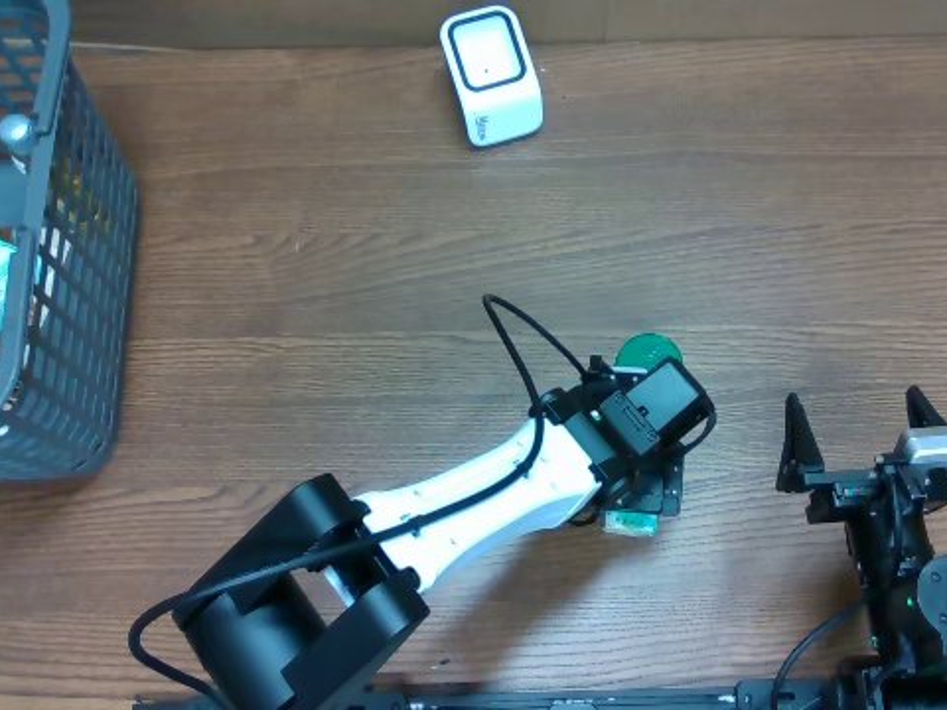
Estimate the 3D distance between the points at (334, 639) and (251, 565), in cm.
5.8
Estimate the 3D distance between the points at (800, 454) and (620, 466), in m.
0.185
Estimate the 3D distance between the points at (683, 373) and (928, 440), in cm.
24.0
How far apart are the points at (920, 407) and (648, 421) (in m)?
0.243
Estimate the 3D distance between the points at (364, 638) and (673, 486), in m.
0.415
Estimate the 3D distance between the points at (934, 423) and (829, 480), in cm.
10.6
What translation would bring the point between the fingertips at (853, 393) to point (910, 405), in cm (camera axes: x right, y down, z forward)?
4.8, 1.0, 0.0
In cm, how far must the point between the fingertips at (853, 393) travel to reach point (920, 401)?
5.2
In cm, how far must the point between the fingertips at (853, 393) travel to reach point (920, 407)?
5.3
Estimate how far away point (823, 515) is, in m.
0.717
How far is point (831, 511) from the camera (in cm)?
70.6
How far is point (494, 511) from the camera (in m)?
0.512
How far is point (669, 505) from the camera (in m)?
0.786
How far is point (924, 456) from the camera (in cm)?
74.7
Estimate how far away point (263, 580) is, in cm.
44.9
